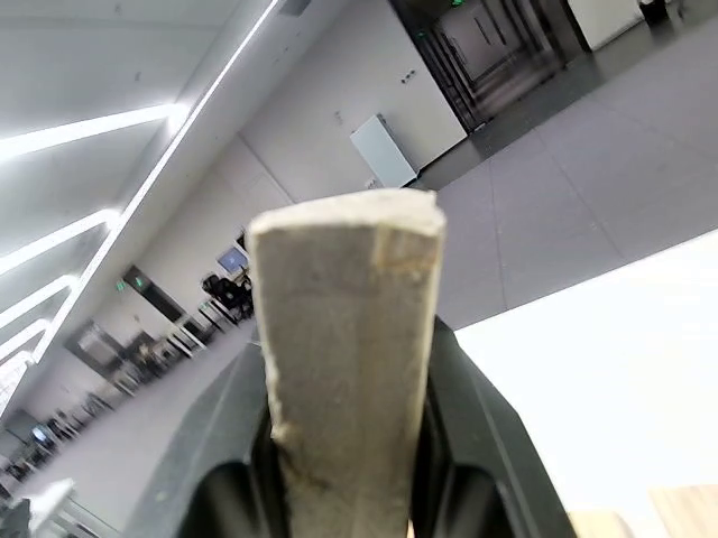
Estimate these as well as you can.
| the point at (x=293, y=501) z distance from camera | 6 cm |
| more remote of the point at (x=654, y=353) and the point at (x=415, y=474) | the point at (x=654, y=353) |
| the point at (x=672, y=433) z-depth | 23 cm |
